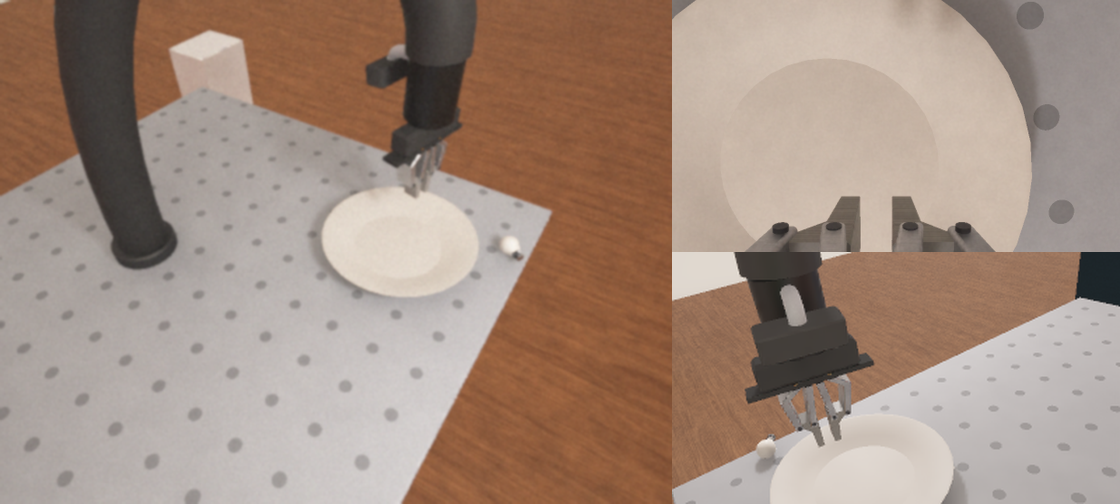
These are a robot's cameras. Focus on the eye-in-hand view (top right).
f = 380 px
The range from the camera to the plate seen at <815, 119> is 0.219 metres.
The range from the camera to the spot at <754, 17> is 0.198 metres.
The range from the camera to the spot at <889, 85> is 0.216 metres.
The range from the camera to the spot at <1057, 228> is 0.236 metres.
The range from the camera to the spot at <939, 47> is 0.201 metres.
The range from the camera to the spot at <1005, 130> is 0.205 metres.
